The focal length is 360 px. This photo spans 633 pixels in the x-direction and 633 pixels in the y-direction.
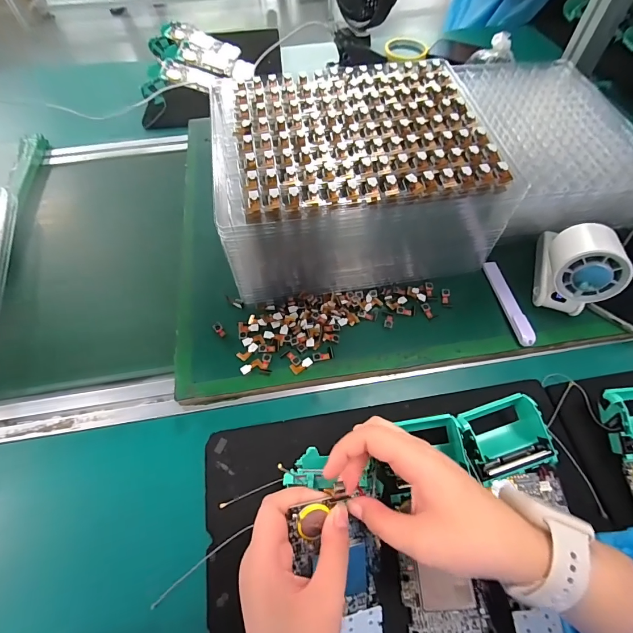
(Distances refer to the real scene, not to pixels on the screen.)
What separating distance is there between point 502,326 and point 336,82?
1.095 feet

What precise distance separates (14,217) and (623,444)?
758mm

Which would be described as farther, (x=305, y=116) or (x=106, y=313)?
(x=106, y=313)

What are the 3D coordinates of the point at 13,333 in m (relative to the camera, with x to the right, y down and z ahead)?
(-0.346, 0.020, 0.414)

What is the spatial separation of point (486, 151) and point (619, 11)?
1.453ft

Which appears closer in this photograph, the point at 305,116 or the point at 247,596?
the point at 247,596

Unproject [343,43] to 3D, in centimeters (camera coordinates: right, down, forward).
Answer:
(5.0, -50.6, 66.9)

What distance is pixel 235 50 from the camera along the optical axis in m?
0.76

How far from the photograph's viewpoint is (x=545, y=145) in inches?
18.34

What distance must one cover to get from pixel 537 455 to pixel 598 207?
324 millimetres

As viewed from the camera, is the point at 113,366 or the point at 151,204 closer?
the point at 113,366

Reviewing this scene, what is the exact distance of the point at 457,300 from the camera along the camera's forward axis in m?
0.42

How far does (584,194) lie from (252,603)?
525 millimetres

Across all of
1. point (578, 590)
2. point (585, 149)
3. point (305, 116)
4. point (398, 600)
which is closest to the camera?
point (578, 590)

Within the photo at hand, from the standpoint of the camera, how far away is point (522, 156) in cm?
45.4

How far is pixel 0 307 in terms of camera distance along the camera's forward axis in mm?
422

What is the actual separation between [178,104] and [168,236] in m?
0.25

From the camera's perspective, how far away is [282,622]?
0.694 ft

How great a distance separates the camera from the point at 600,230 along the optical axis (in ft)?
1.22

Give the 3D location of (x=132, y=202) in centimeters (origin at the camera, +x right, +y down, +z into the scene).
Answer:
(-31.0, -19.2, 60.8)

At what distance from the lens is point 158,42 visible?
73.5 cm

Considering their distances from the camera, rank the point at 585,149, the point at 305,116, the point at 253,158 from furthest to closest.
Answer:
the point at 585,149, the point at 305,116, the point at 253,158

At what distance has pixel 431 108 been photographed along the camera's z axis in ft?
1.26
